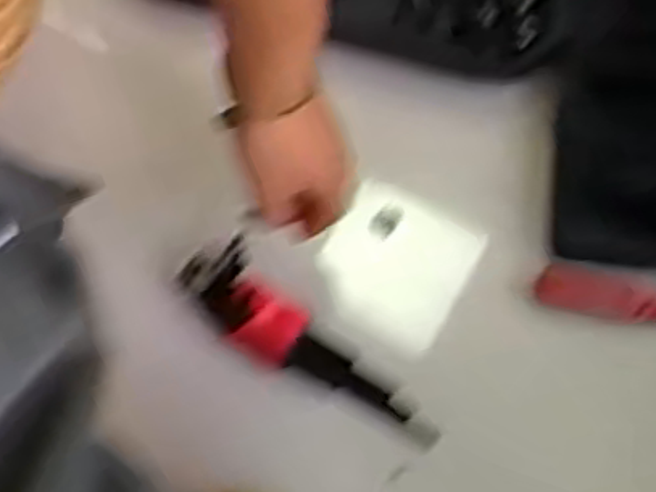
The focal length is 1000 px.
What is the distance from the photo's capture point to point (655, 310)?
657mm

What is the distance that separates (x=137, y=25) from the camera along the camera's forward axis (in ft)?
2.545

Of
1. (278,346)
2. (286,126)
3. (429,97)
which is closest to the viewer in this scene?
(286,126)

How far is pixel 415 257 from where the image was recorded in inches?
28.80

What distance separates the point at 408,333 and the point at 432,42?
0.211 m

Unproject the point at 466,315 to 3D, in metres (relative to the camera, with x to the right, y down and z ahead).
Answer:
(0.097, 0.049, 0.713)

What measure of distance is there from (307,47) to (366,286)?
331 millimetres

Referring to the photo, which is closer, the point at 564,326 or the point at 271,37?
the point at 271,37

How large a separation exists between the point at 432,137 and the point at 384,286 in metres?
0.119

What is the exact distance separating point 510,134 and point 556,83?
4.5cm

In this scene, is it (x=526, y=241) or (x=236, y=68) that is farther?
(x=526, y=241)

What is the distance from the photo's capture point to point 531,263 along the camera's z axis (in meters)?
0.683

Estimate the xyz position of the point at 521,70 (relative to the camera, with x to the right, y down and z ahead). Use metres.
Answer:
(0.130, -0.118, 0.678)

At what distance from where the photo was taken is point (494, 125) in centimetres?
67.8

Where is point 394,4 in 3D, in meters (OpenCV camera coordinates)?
(0.049, -0.178, 0.736)

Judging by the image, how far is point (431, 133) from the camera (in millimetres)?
703

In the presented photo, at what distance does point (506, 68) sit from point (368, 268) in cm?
18.0

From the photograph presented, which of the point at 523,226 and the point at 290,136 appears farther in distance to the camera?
the point at 523,226

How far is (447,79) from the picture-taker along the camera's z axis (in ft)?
2.263

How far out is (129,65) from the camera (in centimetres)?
78.6

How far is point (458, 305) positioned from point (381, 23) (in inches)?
8.34

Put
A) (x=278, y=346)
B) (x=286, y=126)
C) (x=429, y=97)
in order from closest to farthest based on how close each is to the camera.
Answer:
(x=286, y=126) → (x=278, y=346) → (x=429, y=97)

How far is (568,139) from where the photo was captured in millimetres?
689
